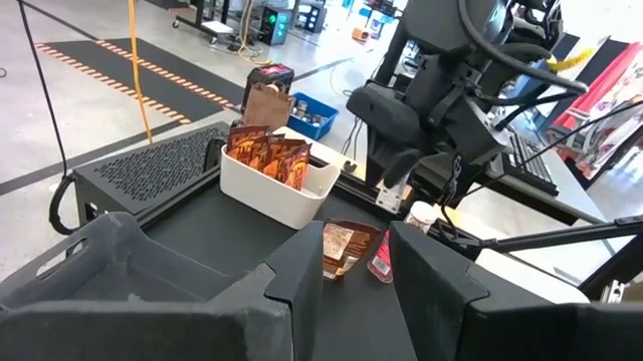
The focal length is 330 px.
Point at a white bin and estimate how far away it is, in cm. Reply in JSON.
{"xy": [291, 206], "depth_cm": 54.0}
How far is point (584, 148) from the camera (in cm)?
387.8
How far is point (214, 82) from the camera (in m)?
3.23
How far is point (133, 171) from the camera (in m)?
0.95
